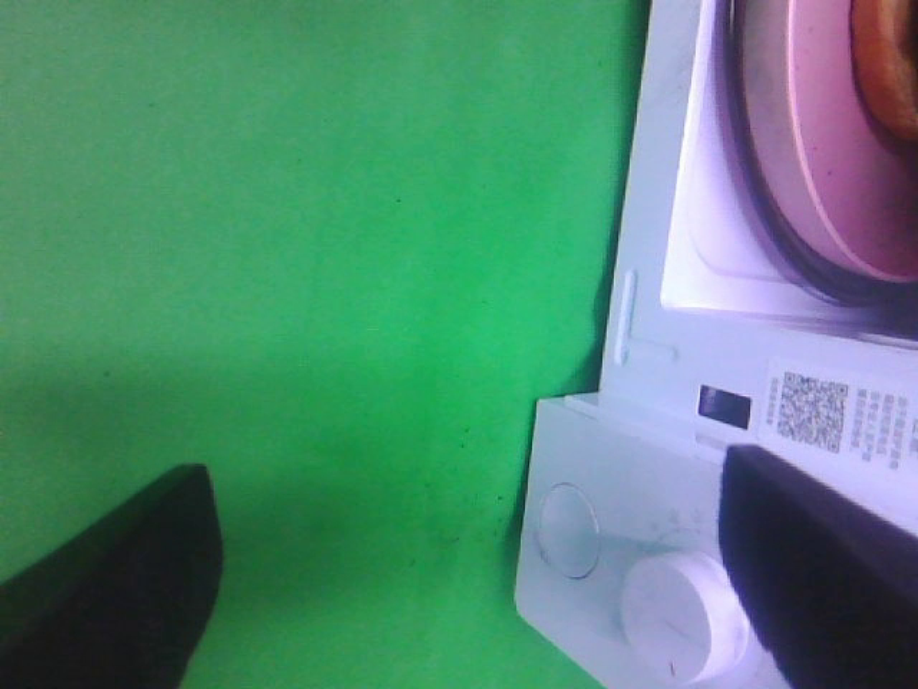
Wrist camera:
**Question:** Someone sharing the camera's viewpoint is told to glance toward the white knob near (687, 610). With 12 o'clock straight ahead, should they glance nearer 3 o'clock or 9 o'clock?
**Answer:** 3 o'clock

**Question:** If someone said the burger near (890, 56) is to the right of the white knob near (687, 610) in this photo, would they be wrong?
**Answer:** No

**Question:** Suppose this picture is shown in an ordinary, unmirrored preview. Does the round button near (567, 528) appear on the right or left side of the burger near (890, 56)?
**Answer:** Left

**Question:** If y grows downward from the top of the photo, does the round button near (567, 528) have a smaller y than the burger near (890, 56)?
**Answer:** No

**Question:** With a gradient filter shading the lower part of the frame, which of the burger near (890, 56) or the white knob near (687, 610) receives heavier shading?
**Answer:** The white knob

